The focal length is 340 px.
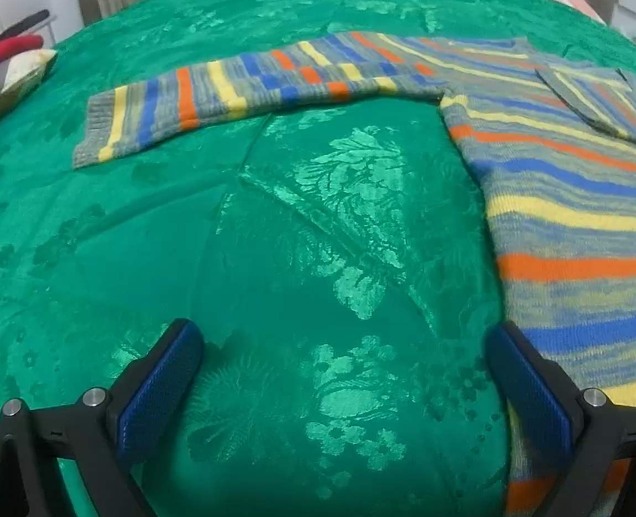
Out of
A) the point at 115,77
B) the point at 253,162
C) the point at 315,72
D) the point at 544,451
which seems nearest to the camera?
the point at 544,451

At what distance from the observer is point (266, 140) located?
6.46 inches

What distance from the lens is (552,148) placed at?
0.151 meters

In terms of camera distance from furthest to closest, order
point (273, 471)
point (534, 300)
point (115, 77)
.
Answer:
point (115, 77), point (534, 300), point (273, 471)

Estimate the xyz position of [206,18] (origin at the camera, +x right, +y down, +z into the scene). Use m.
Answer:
(-0.157, -0.317, 0.360)

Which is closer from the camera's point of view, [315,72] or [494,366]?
[494,366]

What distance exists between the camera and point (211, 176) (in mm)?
148

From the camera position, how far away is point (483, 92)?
190 millimetres

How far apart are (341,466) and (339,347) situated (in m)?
0.036

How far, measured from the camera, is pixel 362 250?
4.73 inches

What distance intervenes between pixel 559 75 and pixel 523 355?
0.296m

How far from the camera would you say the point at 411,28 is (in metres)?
0.292

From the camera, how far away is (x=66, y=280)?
0.116 m

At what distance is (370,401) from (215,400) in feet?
0.144

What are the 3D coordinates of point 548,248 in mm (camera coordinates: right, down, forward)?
(89, -2, 111)

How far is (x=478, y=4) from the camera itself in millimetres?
421

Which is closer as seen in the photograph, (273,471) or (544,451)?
(544,451)

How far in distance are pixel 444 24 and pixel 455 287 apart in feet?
1.202

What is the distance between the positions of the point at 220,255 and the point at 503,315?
0.331ft

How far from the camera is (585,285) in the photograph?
9.9cm

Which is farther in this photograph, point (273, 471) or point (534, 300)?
point (534, 300)

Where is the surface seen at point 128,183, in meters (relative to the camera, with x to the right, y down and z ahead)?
(-0.096, -0.035, 0.151)

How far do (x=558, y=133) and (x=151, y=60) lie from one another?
1.175 feet
